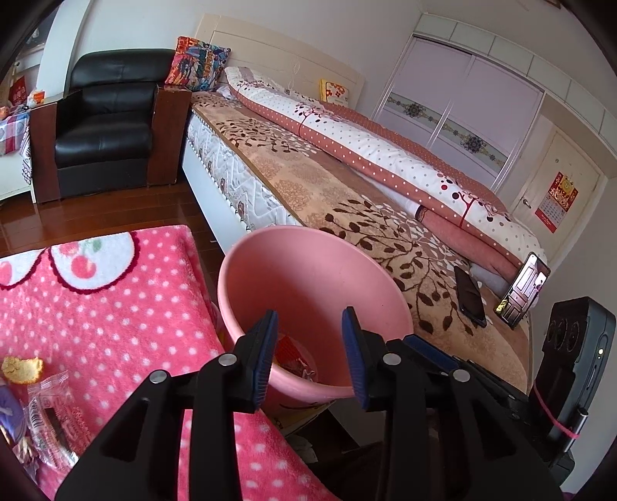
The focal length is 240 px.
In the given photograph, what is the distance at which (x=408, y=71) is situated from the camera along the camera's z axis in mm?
2086

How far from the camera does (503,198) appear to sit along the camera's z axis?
1.74 m

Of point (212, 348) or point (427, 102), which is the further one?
point (427, 102)

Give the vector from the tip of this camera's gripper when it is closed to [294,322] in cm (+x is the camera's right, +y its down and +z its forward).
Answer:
(-2.7, 8.6, 27.8)

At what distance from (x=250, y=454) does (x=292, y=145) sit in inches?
28.79

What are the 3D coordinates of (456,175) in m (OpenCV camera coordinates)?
(0.930, -0.499, 1.233)

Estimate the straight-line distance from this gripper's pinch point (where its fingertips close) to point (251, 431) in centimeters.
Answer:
10.6

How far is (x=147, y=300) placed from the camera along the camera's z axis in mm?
185

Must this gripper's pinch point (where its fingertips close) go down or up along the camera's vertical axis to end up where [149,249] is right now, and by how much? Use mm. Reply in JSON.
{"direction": "up", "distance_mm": 39}

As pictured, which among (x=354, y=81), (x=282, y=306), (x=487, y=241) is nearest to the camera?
(x=282, y=306)

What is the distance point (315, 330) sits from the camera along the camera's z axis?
1.334 feet

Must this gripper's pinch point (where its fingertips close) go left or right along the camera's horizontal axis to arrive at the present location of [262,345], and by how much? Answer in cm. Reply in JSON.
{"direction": "left", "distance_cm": 1.8}

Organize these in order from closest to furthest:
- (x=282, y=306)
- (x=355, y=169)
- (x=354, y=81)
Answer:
1. (x=282, y=306)
2. (x=355, y=169)
3. (x=354, y=81)

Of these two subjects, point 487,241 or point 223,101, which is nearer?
point 487,241

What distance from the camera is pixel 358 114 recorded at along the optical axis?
5.708 ft

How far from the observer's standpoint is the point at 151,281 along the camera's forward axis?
20.0 centimetres

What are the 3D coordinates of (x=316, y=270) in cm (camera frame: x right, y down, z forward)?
(1.1, 2.5, 35.3)

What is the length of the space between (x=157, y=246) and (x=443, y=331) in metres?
0.40

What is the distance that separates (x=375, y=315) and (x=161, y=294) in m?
0.27

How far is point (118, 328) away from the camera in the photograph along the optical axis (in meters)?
0.15

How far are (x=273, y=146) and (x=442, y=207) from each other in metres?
0.48

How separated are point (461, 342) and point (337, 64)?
240.5 cm

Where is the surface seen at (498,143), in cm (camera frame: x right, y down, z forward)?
(188.5, -110.3, 161.8)

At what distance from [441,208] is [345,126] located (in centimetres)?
40.3

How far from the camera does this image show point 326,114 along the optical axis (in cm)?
74.2

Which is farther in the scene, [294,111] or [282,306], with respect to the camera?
[294,111]

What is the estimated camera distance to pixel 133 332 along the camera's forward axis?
6.23 inches
